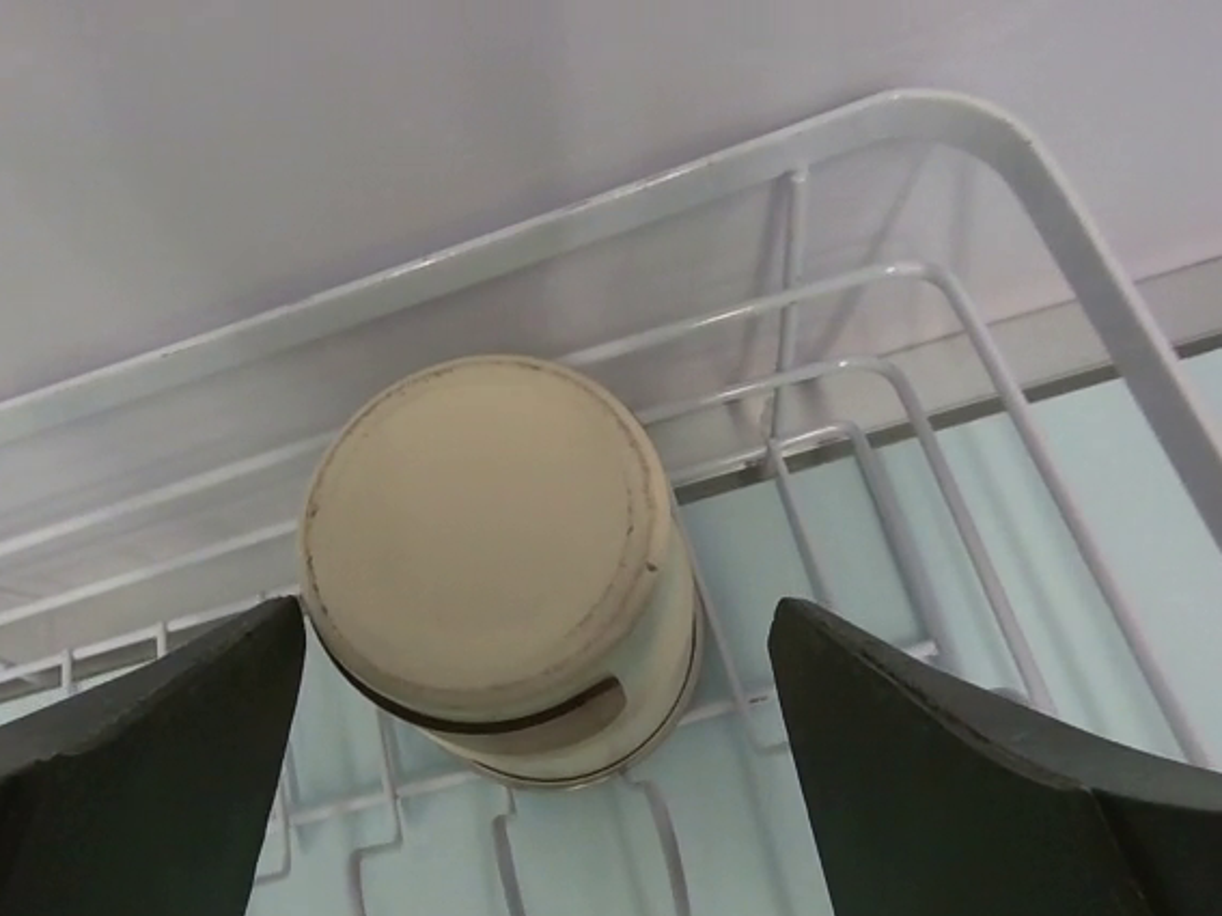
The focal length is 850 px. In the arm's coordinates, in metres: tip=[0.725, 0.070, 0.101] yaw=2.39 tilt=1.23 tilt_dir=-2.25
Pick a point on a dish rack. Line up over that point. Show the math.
Dish rack: pixel (783, 429)
Spot straight below the gripper: (592, 679)
Gap right in the picture ≈ 0.055 m
Gap up in the picture ≈ 0.067 m
Picture right, in the arm's axes = (cos(yaw), sin(yaw)) = (cos(2.39), sin(2.39)) = (-0.731, 0.683)
Picture up, in the arm's axes = (-sin(yaw), cos(yaw)) = (-0.683, -0.731)
Move = gap right × picture right + gap up × picture up = 0.055 × (-0.731, 0.683) + 0.067 × (-0.683, -0.731) = (-0.086, -0.011) m
Target = tip + move = (0.725, 0.070) + (-0.086, -0.011) = (0.639, 0.059) m
Length of the move = √((-0.086)² + (-0.011)²) = 0.087 m
Lined up already (within 0.02 m)? 0.087 ≥ 0.02, so no
